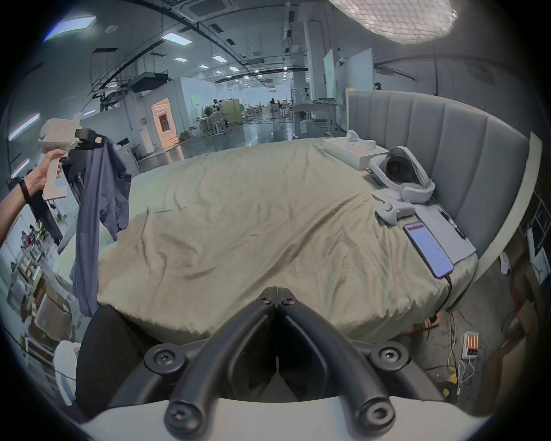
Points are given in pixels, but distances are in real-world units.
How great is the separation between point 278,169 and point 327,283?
20.32 inches

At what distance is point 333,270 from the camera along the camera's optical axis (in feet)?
0.91

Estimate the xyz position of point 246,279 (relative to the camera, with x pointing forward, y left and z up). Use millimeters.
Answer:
(284, 52, -108)

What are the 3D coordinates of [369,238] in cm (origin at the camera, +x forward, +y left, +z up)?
(32.2, -20.8, -3.8)

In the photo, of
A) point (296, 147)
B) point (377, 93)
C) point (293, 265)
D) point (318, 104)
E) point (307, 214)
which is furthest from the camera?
point (318, 104)

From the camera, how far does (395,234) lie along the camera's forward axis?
31.8cm

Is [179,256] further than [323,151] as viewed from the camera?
No

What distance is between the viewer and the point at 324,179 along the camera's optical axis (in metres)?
0.55

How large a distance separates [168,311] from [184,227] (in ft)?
0.83

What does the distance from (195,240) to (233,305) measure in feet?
0.68

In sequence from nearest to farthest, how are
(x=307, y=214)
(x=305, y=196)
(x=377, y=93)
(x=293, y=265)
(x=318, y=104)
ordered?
(x=293, y=265) → (x=307, y=214) → (x=305, y=196) → (x=377, y=93) → (x=318, y=104)

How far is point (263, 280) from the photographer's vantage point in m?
0.28

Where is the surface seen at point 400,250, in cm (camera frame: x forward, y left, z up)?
(28.2, -27.0, -6.5)

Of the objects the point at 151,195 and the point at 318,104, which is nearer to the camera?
the point at 151,195

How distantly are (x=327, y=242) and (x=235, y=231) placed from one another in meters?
0.21

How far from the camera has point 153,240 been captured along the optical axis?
392 mm

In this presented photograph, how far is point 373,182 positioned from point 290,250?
16.56 inches

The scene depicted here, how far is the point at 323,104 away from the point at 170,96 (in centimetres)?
641.8

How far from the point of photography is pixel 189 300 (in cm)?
25.3

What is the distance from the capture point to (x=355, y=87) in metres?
2.20

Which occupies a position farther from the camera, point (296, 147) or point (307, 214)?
point (296, 147)

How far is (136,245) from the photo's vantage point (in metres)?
0.38

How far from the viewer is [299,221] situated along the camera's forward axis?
1.285ft
